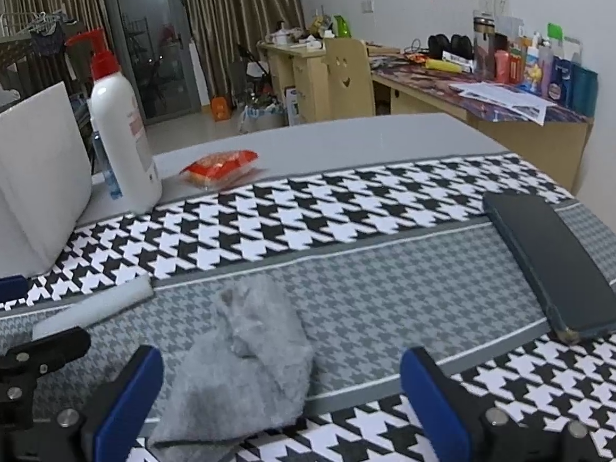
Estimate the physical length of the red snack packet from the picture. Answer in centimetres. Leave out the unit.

7.5

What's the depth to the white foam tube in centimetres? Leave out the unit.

21.4

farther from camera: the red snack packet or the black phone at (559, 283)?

red snack packet

